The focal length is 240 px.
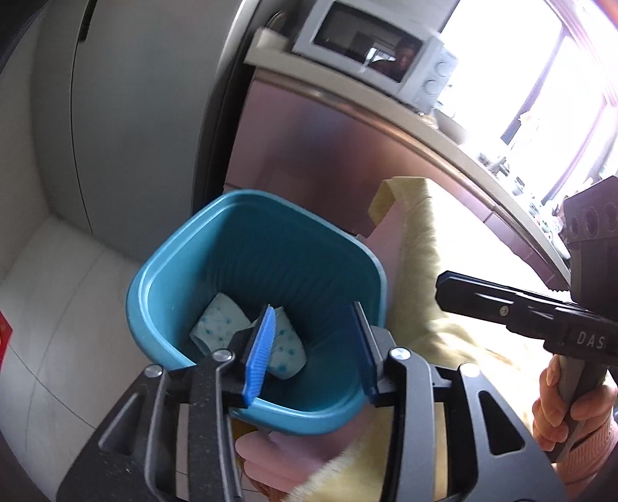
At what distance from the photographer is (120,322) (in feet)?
1.971

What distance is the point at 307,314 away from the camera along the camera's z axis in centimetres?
31.1

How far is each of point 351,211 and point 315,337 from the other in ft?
1.320

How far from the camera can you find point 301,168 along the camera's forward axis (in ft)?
1.826

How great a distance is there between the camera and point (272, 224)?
265 mm

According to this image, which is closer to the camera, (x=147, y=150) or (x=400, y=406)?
(x=400, y=406)

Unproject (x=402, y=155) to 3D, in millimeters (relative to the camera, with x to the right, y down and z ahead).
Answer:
(217, -220, 492)

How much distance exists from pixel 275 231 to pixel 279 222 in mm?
13

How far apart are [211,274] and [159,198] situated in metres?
0.418

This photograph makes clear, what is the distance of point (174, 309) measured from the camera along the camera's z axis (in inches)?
8.49

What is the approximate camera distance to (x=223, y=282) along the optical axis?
0.318m

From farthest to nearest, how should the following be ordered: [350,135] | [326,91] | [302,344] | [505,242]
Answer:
[505,242], [350,135], [326,91], [302,344]

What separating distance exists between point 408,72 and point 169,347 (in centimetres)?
75.0

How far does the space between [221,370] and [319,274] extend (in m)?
0.216

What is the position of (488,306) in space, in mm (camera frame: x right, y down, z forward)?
(90, 29, 93)

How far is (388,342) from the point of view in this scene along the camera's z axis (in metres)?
0.088

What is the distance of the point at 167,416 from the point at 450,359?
0.160 meters

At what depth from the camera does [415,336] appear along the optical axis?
0.507 ft

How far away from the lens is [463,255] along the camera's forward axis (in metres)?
0.236

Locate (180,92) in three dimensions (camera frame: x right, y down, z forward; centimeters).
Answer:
(-26.2, -32.0, 35.2)

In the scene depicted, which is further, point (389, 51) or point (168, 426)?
point (389, 51)

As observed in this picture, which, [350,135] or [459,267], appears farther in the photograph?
[350,135]

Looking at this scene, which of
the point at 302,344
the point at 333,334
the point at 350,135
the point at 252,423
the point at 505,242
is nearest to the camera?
the point at 252,423
